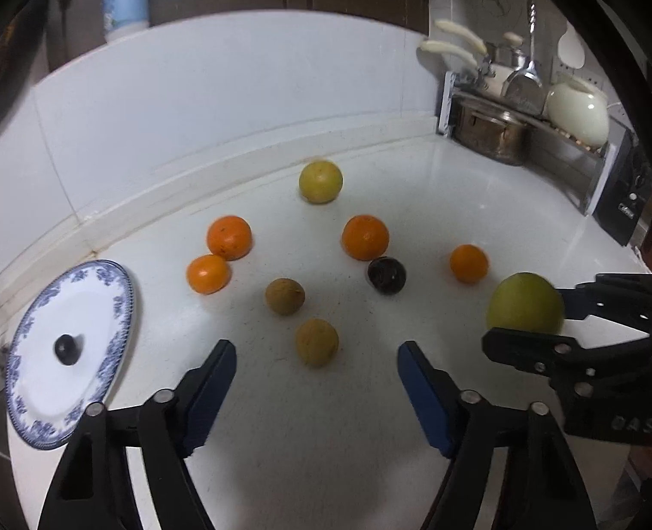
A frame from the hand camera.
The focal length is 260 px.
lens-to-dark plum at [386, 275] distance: 188 mm
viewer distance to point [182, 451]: 52 mm
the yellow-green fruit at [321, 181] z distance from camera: 270 mm
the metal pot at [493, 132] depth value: 415 mm
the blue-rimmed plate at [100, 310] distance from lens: 178 mm
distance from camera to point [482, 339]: 113 mm
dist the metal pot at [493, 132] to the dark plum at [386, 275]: 473 mm
